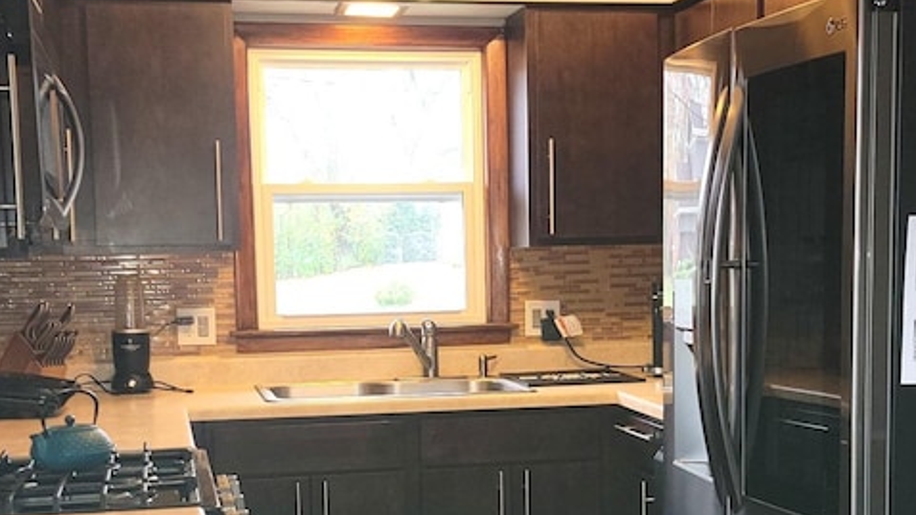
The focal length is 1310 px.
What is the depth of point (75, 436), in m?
2.482
